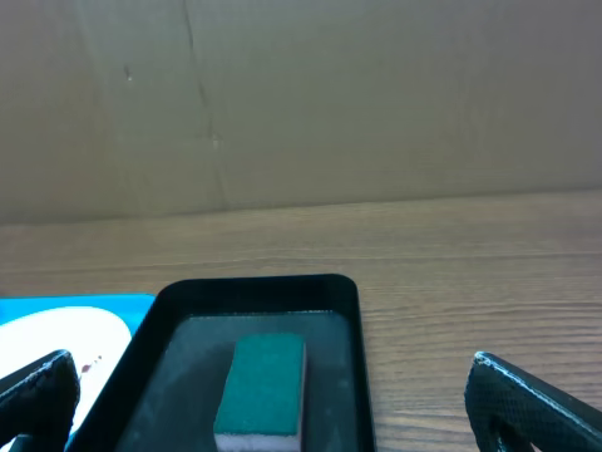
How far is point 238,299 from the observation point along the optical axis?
401 millimetres

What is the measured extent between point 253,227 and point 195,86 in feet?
0.700

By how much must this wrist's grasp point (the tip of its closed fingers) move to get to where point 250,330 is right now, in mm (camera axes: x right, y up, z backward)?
(-41, -65, -289)

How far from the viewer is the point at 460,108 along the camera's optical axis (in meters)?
0.552

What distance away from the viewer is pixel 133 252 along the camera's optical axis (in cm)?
55.0

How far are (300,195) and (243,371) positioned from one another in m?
0.363

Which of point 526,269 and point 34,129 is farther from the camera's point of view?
point 34,129

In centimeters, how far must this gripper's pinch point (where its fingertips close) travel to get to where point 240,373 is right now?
21.9

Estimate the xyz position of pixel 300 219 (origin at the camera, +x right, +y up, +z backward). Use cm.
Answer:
(-0.2, 1.0, -59.9)

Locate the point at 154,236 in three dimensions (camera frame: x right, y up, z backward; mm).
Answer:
(-218, -16, -589)

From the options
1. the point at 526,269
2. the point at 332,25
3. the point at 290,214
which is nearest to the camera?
the point at 526,269

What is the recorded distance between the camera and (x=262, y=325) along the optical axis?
0.389 meters

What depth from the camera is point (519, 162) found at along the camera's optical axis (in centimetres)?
58.6

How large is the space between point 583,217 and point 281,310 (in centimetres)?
40.3

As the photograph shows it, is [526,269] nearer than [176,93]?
Yes

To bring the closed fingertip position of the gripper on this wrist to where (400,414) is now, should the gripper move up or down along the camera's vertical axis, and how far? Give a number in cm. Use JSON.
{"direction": "down", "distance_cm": 10.0}

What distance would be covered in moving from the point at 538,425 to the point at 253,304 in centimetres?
34.3

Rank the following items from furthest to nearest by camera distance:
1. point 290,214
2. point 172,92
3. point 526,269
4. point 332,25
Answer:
point 290,214, point 172,92, point 332,25, point 526,269

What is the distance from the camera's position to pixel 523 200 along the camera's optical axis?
0.589m

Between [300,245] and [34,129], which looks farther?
[34,129]

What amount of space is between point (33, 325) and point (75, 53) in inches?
14.63

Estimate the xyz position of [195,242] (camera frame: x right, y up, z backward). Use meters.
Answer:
(-0.149, -0.024, -0.562)

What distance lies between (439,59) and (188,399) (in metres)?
0.482

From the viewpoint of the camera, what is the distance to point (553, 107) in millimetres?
546

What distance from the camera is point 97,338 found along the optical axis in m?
0.367

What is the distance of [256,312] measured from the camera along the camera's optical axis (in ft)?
1.329

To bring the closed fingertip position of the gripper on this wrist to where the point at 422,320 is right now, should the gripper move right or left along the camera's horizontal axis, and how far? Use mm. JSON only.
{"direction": "right", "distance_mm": 118}
